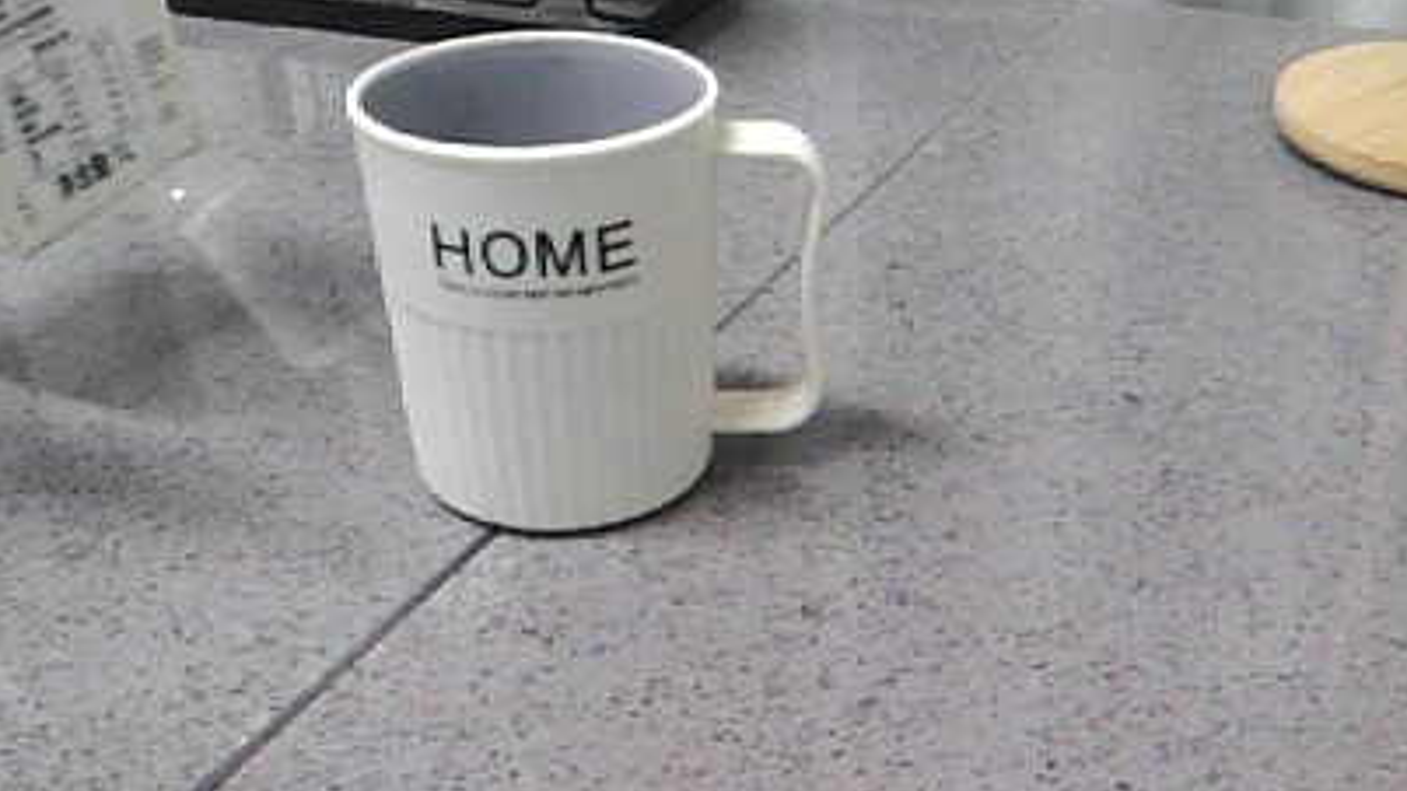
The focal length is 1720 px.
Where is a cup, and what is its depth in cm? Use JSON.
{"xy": [537, 162], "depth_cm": 35.5}
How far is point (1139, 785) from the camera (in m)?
0.341
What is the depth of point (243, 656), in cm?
37.9
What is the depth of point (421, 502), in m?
0.428
